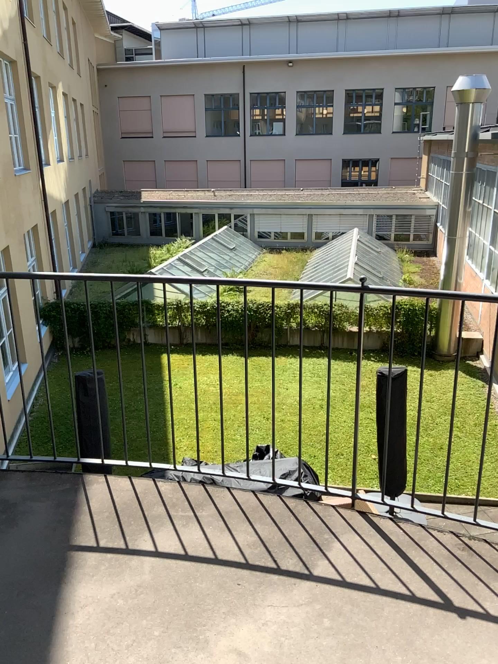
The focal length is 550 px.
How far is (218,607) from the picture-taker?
1.96 meters

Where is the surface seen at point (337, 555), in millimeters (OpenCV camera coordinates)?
(352, 908, 2178)

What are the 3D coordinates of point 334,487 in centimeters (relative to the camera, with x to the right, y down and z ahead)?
(40, 76, 256)

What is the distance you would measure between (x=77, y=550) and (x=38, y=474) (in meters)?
0.65

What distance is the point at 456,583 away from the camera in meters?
2.02

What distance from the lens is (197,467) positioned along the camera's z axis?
9.07ft

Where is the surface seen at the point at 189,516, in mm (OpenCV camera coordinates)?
(-257, 841, 2428)

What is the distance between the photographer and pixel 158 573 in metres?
2.12

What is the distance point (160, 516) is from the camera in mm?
2430

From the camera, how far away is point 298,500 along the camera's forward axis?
2502 mm

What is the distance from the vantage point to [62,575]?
211 centimetres

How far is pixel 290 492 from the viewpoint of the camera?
2539mm

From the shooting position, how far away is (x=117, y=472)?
2.74 m

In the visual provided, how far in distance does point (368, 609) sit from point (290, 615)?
27 centimetres
